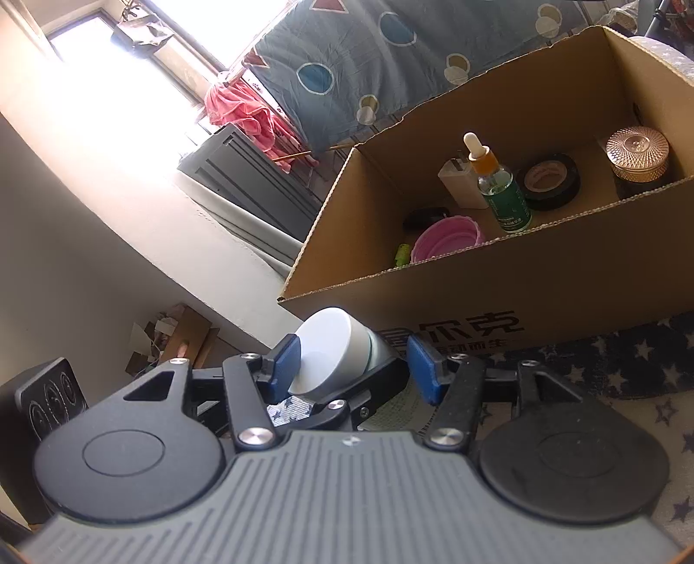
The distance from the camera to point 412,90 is 164.3 cm.
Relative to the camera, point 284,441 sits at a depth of 5.6 cm.
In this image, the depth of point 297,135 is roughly 213.5 cm.
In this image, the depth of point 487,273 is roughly 14.9 cm.
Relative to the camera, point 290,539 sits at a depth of 3.2 cm.
